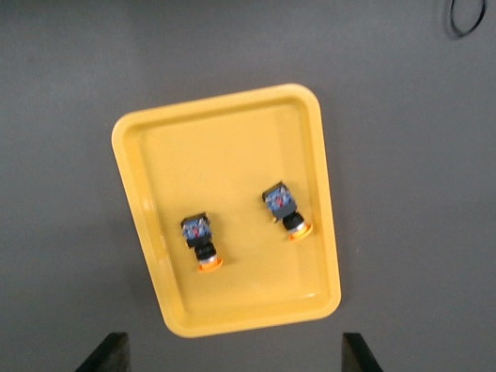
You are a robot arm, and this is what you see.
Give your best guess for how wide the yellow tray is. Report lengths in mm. The yellow tray: about 264 mm.
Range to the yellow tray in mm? Close to 495 mm.
